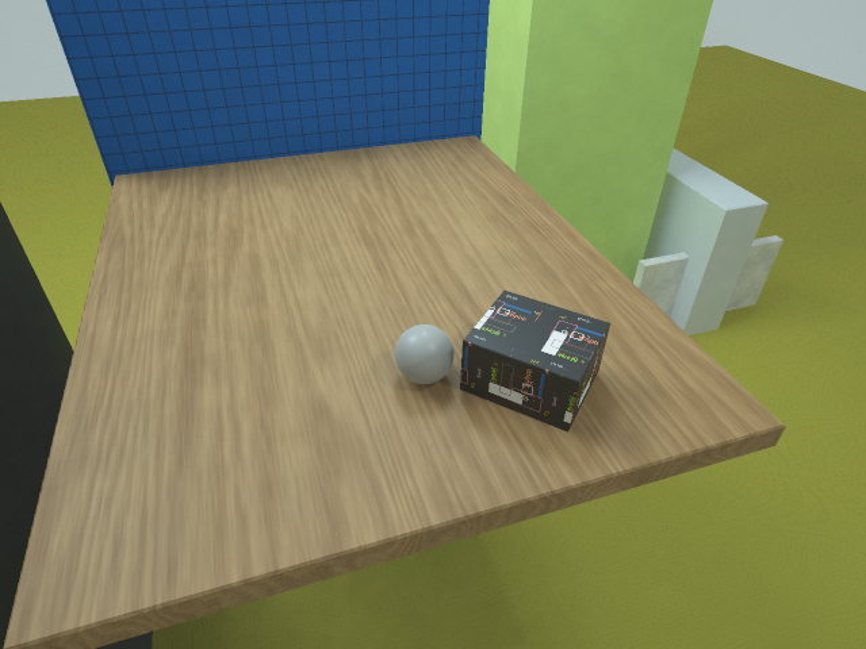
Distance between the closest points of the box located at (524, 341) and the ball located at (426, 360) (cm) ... 1.1
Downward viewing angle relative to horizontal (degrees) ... 38
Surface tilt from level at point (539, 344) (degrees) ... 0
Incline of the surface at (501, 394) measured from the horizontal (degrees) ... 90
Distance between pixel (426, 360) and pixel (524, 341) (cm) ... 8.9
